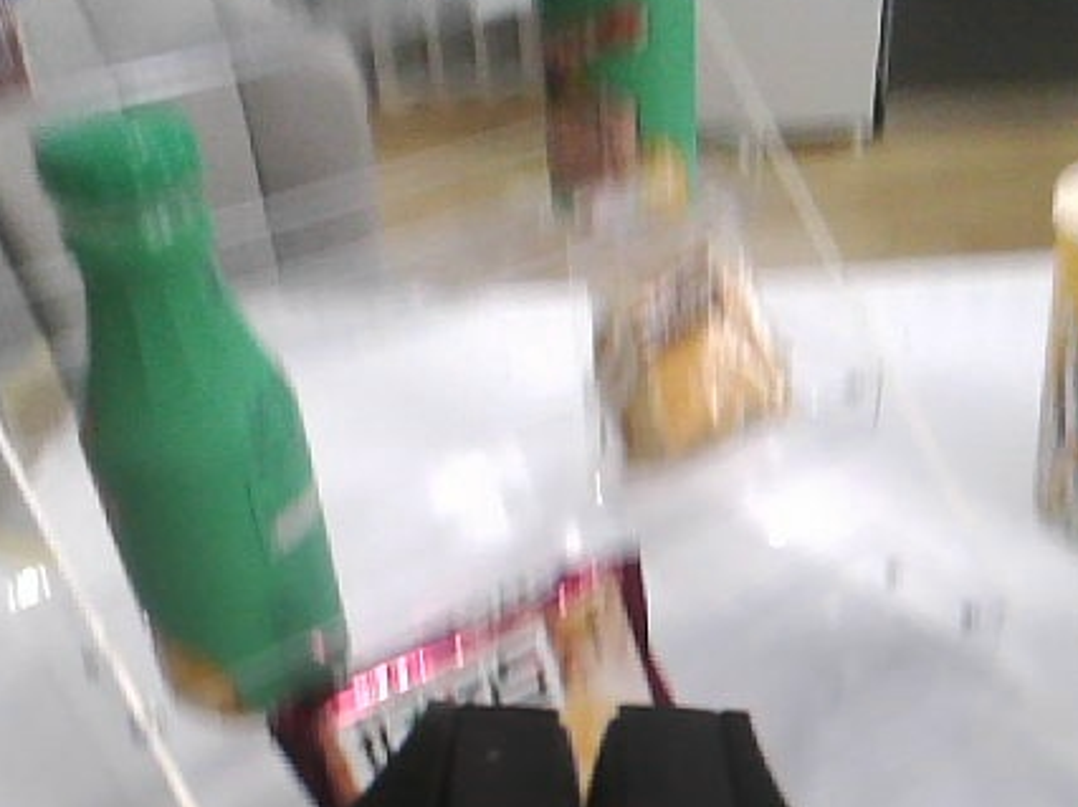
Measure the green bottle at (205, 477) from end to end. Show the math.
Actual span ≈ 19.0 cm
Edge pixels: (102, 115), (270, 703)
Span in pixels = √((270 − 102)² + (703 − 115)²) = 612 px
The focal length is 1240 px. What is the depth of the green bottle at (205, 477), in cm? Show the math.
Distance from the camera = focal length × actual span ÷ span in pixels = 1240 × 19.0 ÷ 612 = 38.5 cm
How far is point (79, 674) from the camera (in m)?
0.608
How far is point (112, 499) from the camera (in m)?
0.378
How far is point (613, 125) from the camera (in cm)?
50.7
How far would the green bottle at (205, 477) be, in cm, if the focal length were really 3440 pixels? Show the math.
Distance from the camera = focal length × actual span ÷ span in pixels = 3440 × 19.0 ÷ 612 = 106.8 cm
